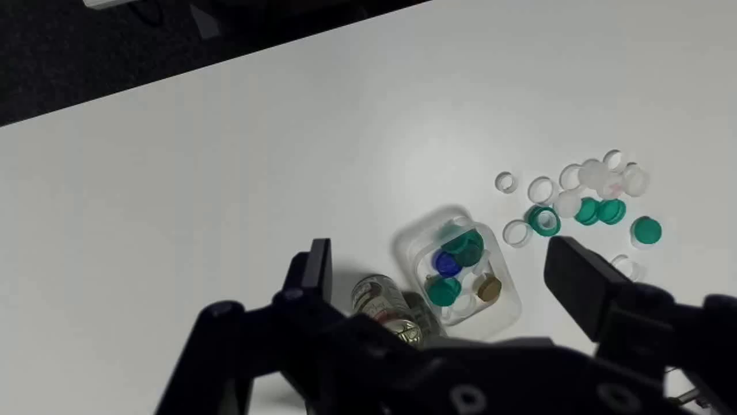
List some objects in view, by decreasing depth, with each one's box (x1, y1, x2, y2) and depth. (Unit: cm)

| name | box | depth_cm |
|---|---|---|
| green bottle cap | [632, 216, 662, 244] | 61.9 |
| green bottle cap | [597, 199, 626, 225] | 59.6 |
| green bottle cap | [574, 197, 599, 226] | 59.1 |
| white bottle cap | [622, 163, 649, 197] | 58.9 |
| white bottle cap | [503, 220, 533, 248] | 58.4 |
| white bottle cap | [596, 172, 624, 200] | 58.3 |
| white bottle cap | [553, 190, 582, 218] | 57.9 |
| green bottle cap | [527, 206, 561, 237] | 57.8 |
| white bottle cap | [603, 149, 628, 173] | 57.1 |
| white bottle cap | [578, 159, 610, 189] | 56.9 |
| white bottle cap | [559, 164, 586, 192] | 56.7 |
| white bottle cap | [528, 176, 559, 206] | 56.7 |
| green bottle cap | [427, 278, 461, 307] | 56.7 |
| blue bottle cap | [434, 251, 462, 278] | 55.9 |
| clear plastic container | [398, 209, 522, 340] | 55.6 |
| white bottle cap | [495, 171, 518, 194] | 54.9 |
| green bottle cap | [453, 240, 483, 267] | 54.5 |
| metal beverage can | [351, 274, 423, 347] | 50.9 |

